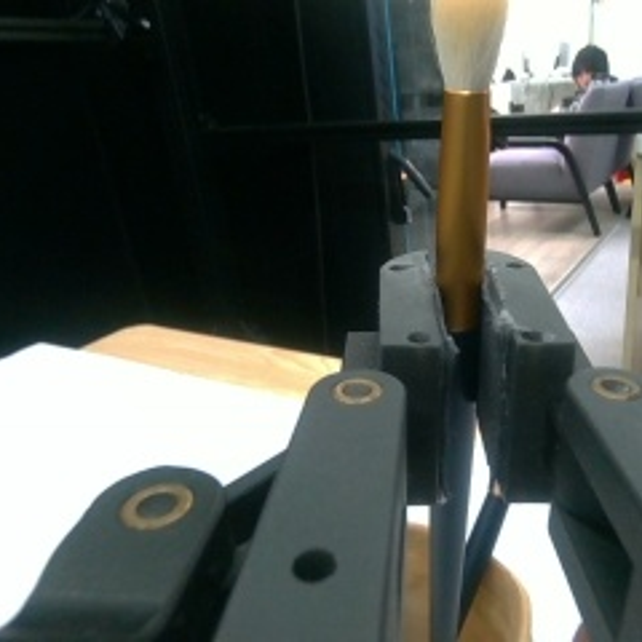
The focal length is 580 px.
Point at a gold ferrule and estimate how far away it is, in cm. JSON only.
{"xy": [464, 140], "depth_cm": 9.8}
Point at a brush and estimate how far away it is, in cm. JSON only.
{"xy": [472, 33], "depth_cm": 9.1}
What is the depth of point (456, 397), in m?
0.11
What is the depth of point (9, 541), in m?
0.31
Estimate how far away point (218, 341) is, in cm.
58.5
